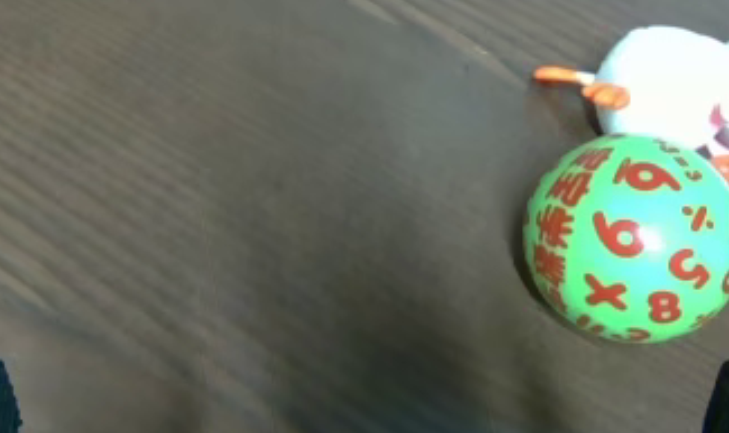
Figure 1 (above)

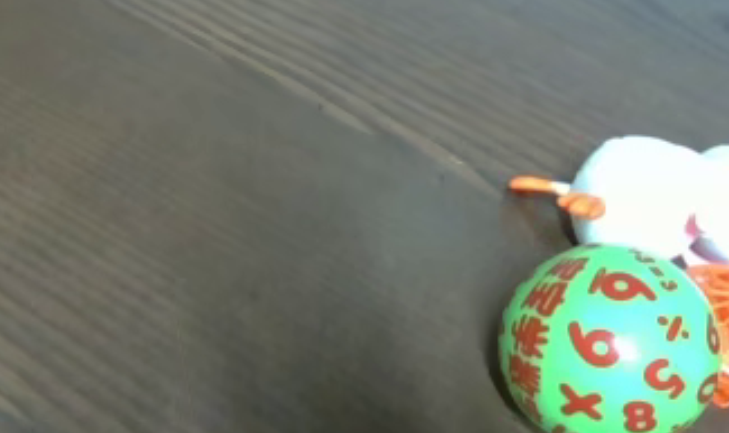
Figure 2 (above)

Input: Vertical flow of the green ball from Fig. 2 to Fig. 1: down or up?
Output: up
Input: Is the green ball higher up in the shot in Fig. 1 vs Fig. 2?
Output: yes
